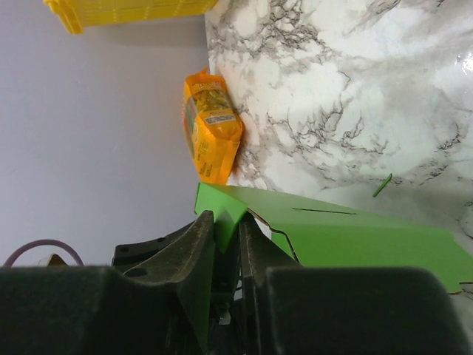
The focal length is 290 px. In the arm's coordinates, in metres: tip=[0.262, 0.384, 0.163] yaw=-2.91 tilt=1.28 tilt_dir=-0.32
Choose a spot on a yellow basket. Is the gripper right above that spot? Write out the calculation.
Yellow basket: pixel (77, 14)
Where the gripper would land: (228, 217)
Offset right in the picture ≈ -0.384 m
Offset up in the picture ≈ 0.153 m
Picture right, in the arm's axes = (cos(yaw), sin(yaw)) = (cos(-2.91), sin(-2.91)) = (-0.973, -0.230)
Picture up, in the arm's axes = (-sin(yaw), cos(yaw)) = (0.230, -0.973)
Move = offset right * picture right + offset up * picture up = -0.384 * (-0.973, -0.230) + 0.153 * (0.230, -0.973) = (0.409, -0.061) m
Target = tip + move = (0.262, 0.384) + (0.409, -0.061) = (0.671, 0.323) m
Length of the move = sqrt(0.409^2 + (-0.061)^2) = 0.414 m
Lined up (within 0.02 m)? 0.414 >= 0.02, so no
